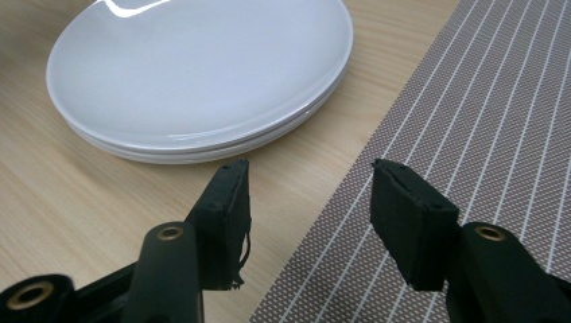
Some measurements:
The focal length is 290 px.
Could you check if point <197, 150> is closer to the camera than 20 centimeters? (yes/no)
Yes

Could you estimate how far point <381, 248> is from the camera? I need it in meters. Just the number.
0.144

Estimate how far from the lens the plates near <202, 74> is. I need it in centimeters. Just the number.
21.4

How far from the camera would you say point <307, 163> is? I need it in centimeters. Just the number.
17.3

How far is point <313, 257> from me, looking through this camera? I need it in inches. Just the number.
5.6

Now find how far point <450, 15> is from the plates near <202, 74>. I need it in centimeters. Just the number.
21.5

